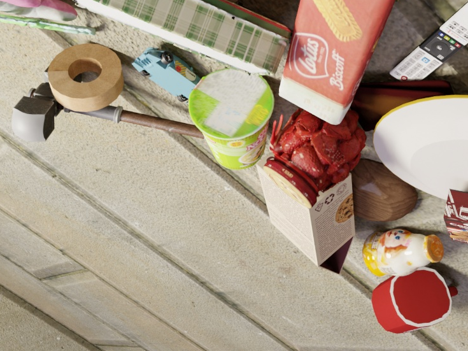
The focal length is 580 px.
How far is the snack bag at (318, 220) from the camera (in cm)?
77.8
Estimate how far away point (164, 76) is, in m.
0.719
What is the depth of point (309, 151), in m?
0.601
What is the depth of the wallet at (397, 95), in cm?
61.1
